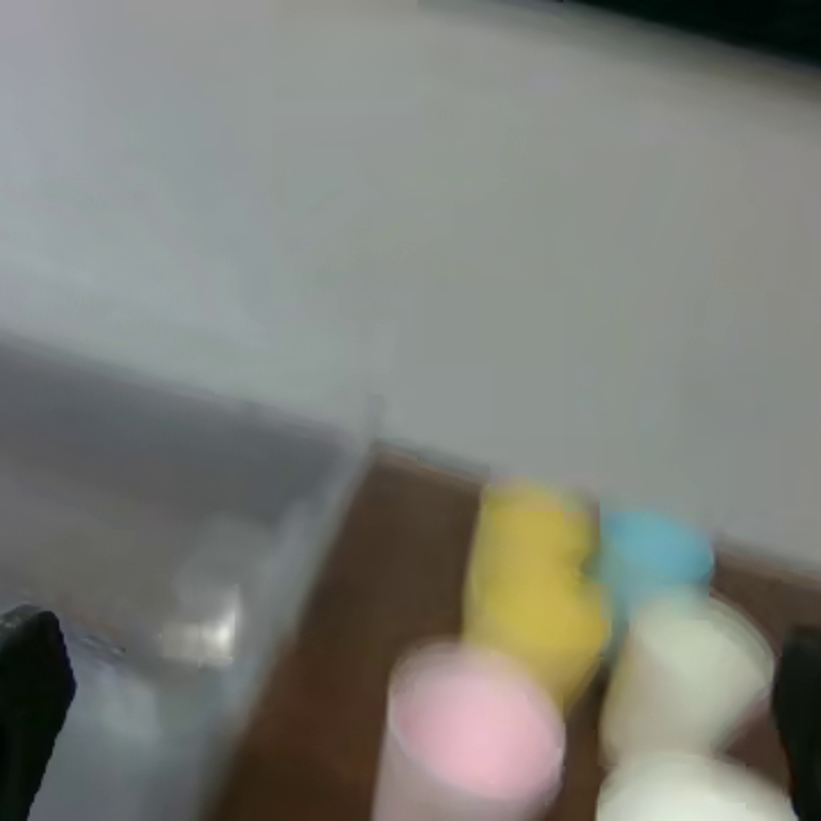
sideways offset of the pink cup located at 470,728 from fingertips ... right: 27 millimeters
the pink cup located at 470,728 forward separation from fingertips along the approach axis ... 183 millimeters
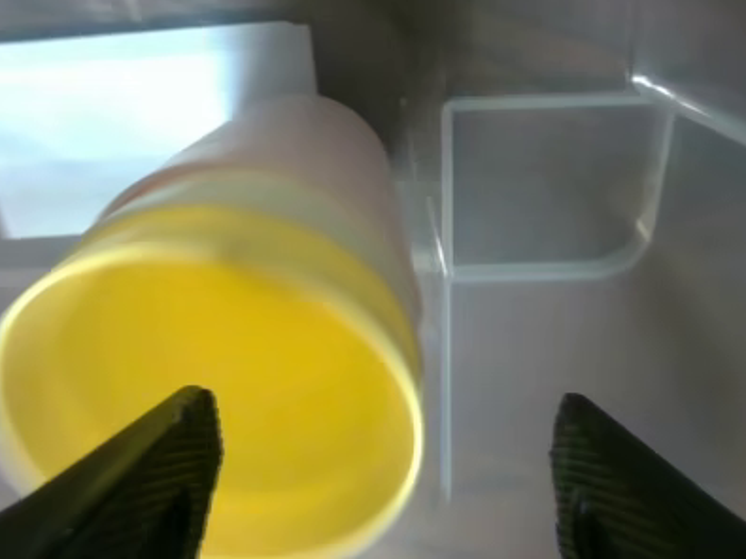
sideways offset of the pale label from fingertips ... left: 96 millimeters
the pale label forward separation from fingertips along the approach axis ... 135 millimeters
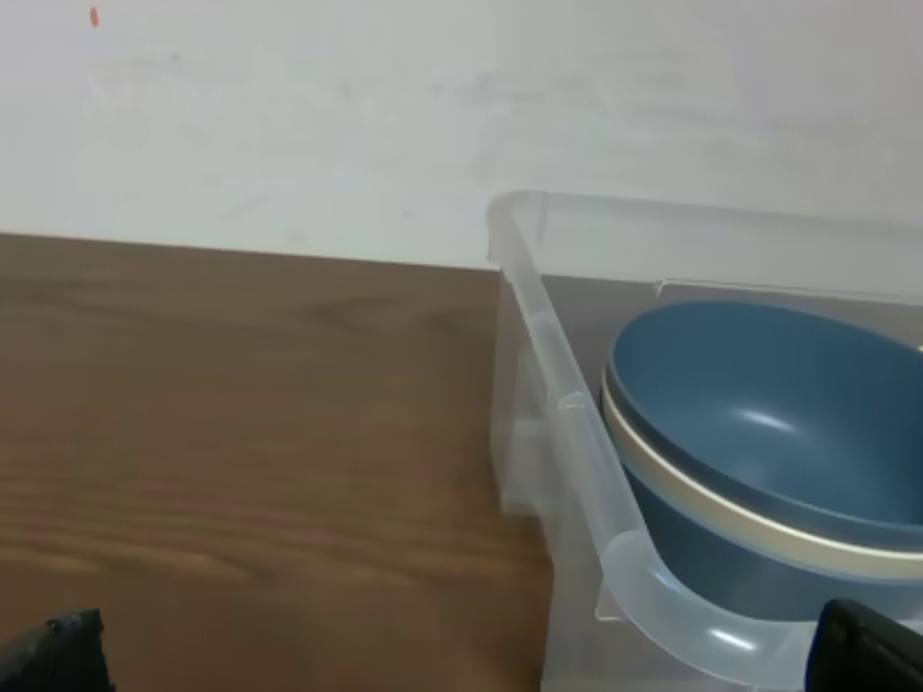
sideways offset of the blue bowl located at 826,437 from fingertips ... right: 183 millimeters
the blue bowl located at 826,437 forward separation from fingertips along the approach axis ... 232 millimeters
